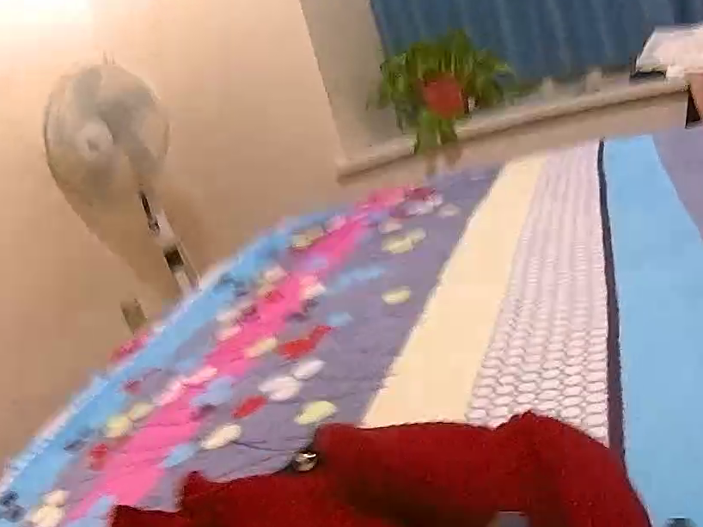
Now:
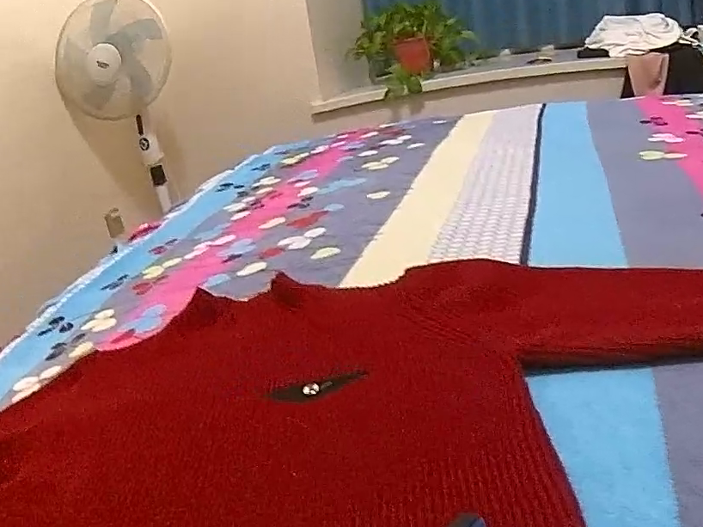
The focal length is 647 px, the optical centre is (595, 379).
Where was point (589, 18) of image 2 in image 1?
[636, 34]
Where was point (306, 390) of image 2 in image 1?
out of view
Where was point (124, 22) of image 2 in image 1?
[112, 96]
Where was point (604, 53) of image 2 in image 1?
[660, 75]
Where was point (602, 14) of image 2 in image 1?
[650, 28]
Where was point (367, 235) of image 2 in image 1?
[375, 378]
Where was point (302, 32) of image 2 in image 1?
[314, 84]
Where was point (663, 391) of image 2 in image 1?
out of view
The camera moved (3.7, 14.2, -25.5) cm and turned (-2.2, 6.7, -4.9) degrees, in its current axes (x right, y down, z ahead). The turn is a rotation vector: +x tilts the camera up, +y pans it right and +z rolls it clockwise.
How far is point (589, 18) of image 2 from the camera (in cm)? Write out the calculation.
Match in image 1: (636, 34)
Lens distortion: too large to triangulate
Estimated depth ≈ 229.4 cm
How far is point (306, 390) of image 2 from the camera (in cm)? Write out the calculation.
Match in image 1: out of view, so can't triangulate
Estimated depth ≈ 44.2 cm
